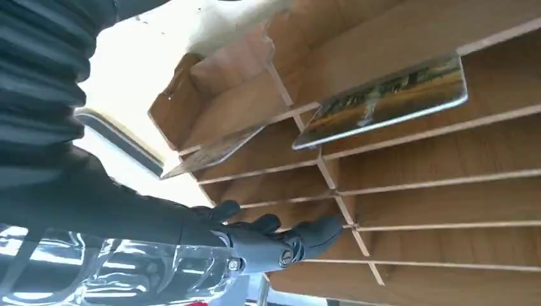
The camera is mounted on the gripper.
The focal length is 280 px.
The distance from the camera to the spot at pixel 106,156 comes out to 0.349 metres.
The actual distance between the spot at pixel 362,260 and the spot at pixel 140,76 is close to 0.241 metres.
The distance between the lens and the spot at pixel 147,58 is 0.235 metres.
